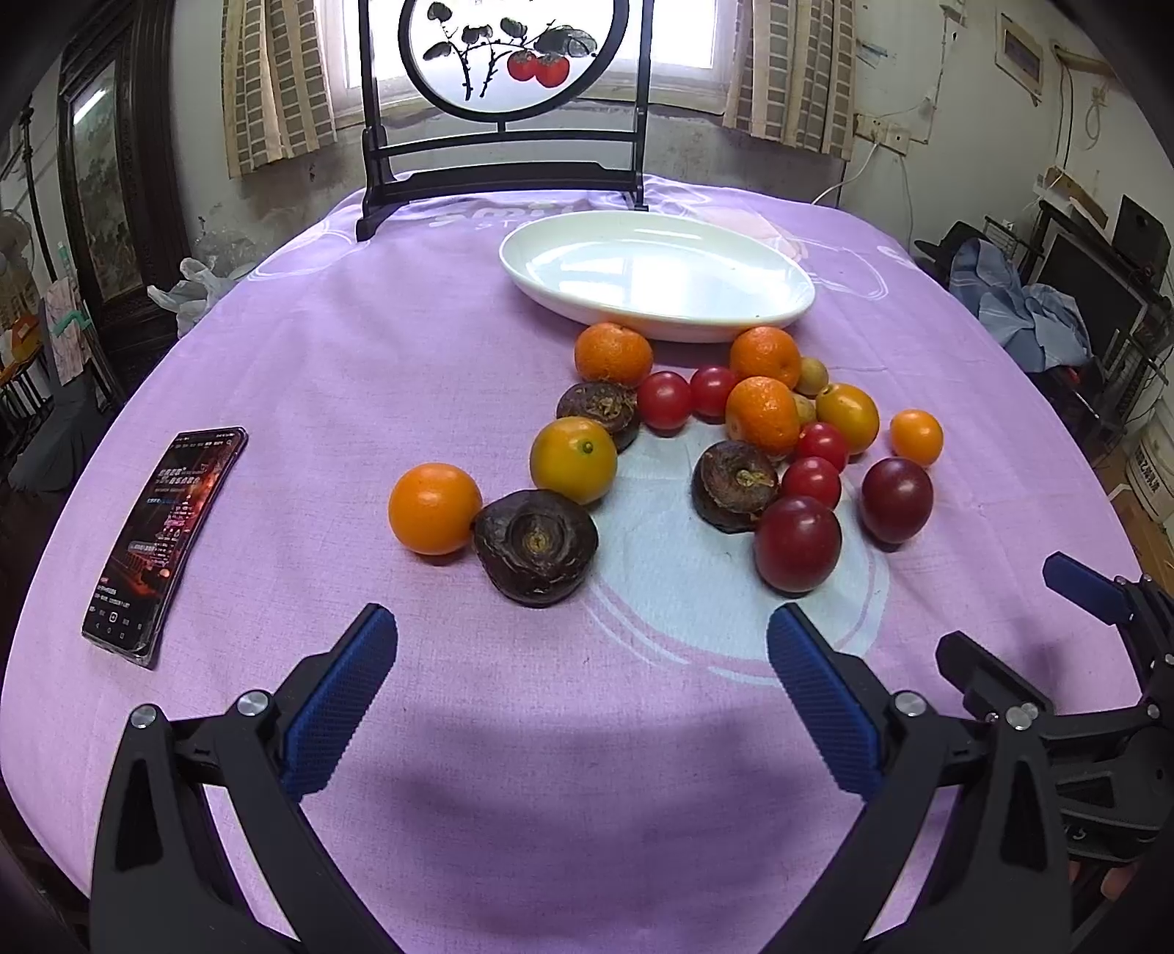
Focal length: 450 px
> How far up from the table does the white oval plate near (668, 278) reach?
3.7 centimetres.
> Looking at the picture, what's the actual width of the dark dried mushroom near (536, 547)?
4.5 centimetres.
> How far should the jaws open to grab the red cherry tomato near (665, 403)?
2.9 centimetres.
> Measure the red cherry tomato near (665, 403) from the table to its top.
2.1 centimetres.
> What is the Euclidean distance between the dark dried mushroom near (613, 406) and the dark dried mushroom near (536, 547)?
8.7 centimetres.
